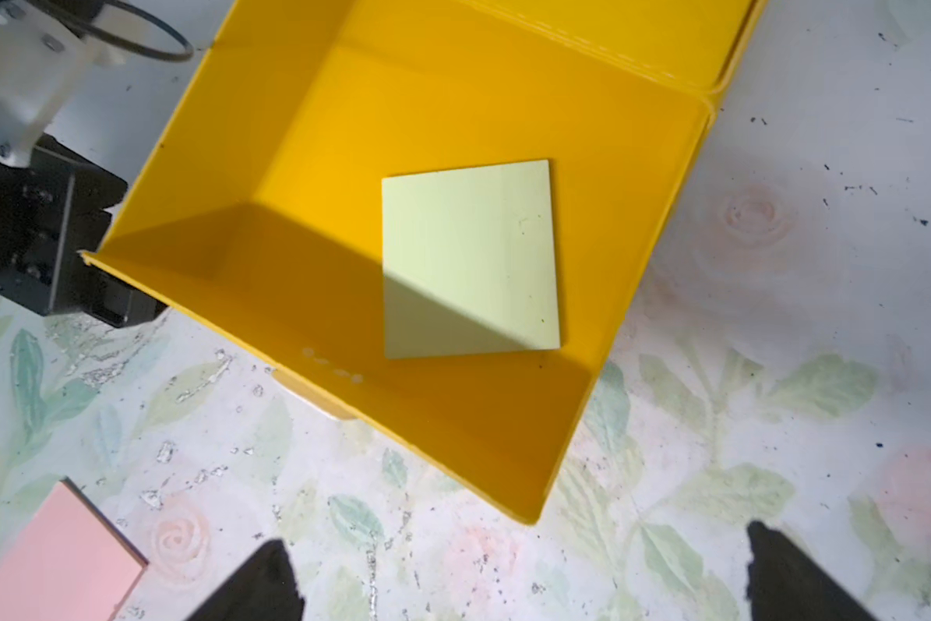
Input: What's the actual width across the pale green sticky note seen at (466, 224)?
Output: Around 7.5 centimeters across.
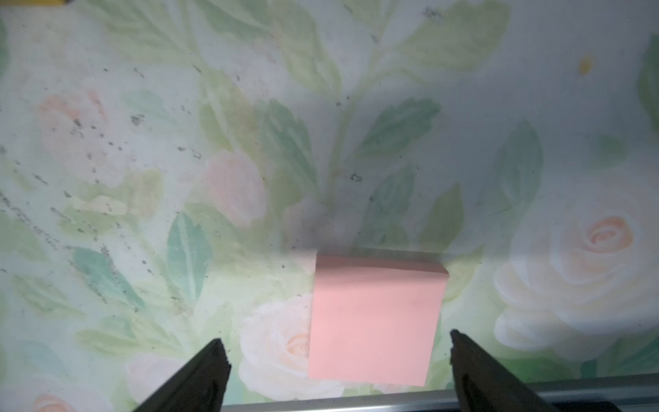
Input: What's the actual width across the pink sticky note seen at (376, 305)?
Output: Around 7.6 centimeters across.
